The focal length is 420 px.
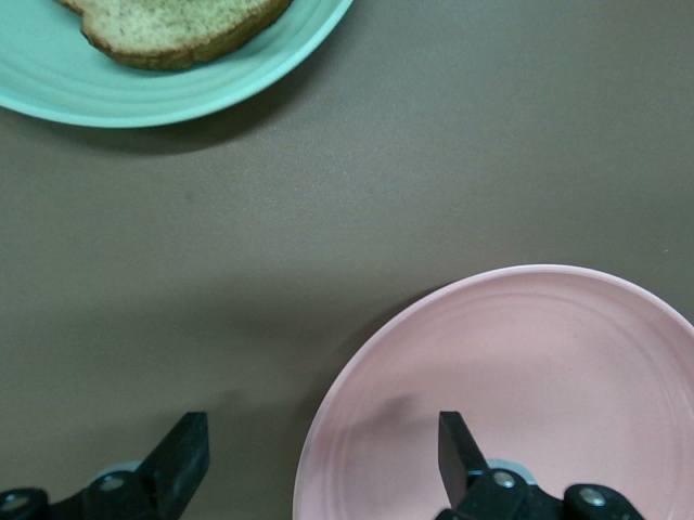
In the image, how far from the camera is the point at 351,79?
0.179m

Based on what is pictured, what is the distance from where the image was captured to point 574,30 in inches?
7.36

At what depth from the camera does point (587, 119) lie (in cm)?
19.0

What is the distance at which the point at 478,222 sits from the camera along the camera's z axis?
0.618 ft

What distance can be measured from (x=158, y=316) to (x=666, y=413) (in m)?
0.236

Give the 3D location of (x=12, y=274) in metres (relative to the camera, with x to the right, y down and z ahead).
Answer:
(-0.138, 0.004, 0.170)

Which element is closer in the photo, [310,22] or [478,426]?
[310,22]

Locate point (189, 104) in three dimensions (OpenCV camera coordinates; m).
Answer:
(-0.059, -0.059, 0.154)

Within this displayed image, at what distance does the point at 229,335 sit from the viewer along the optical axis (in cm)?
18.0

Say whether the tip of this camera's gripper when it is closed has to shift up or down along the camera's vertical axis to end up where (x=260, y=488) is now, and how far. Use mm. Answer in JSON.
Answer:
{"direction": "down", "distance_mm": 37}

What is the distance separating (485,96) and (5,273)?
215 mm

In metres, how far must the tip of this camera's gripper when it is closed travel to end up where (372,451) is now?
0.039

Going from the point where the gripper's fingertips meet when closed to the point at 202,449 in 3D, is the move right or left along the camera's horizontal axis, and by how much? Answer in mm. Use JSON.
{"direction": "left", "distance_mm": 42}

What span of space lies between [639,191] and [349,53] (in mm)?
147

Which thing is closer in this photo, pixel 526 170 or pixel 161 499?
pixel 161 499

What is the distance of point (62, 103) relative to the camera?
151mm

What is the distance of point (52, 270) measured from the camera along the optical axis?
0.171 metres

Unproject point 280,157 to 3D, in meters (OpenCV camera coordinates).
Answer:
(-0.030, -0.045, 0.178)

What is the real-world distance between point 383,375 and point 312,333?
3.6cm

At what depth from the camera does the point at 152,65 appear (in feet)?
0.523

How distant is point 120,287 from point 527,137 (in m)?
0.188

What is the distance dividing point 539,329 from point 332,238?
0.103 metres

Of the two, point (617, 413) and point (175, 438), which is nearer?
point (175, 438)

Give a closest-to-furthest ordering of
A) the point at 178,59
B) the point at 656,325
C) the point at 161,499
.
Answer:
the point at 161,499 → the point at 178,59 → the point at 656,325

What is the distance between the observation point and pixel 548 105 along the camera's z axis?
18.8cm

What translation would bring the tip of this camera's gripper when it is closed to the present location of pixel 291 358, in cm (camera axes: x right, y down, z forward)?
(-1.6, -2.1, 2.0)

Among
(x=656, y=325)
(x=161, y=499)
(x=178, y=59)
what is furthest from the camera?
(x=656, y=325)
